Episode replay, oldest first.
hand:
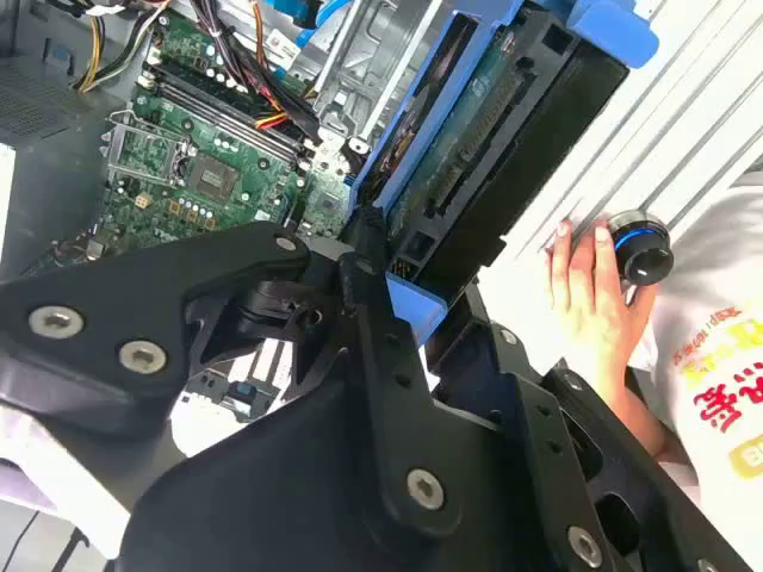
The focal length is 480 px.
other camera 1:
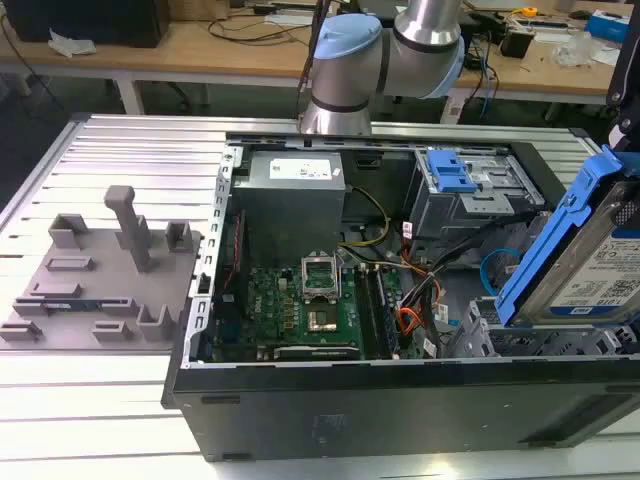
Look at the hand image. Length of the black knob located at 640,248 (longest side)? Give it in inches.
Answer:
3.1 inches
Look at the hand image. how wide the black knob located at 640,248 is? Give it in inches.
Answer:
2.0 inches
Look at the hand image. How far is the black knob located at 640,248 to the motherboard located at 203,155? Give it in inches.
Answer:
16.7 inches
